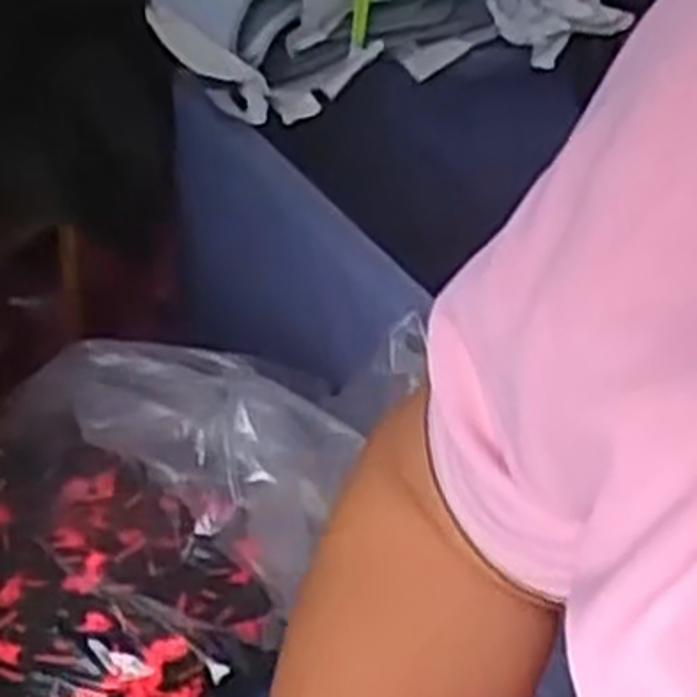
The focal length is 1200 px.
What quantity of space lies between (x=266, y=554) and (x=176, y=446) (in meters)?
0.077

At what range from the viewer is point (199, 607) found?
659 millimetres

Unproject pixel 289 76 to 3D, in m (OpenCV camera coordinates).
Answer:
(-0.051, -0.239, 1.068)

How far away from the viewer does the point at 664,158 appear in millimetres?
228

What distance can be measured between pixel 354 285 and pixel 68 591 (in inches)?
16.33

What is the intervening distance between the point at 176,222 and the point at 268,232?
215 mm

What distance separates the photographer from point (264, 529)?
2.146 ft

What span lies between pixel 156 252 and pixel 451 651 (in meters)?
0.897

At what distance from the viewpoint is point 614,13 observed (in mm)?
1222

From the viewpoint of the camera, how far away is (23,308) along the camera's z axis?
1.181 meters

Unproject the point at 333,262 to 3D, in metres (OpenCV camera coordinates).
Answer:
(-0.012, -0.070, 0.992)

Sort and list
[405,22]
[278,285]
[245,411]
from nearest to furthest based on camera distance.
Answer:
1. [245,411]
2. [278,285]
3. [405,22]

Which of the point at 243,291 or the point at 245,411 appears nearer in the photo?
the point at 245,411

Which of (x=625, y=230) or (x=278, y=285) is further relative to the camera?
(x=278, y=285)

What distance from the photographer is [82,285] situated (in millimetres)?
1213

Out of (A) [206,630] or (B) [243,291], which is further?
(B) [243,291]

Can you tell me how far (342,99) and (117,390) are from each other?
0.456 m

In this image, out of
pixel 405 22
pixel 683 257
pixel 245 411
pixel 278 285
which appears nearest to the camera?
pixel 683 257

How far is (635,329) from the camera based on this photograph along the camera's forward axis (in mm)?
222

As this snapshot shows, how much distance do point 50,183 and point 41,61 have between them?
4.87 inches

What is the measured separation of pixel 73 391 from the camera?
2.472ft

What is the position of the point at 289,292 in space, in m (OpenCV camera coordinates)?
(-0.049, -0.047, 1.021)

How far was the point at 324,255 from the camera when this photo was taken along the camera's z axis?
99.1cm
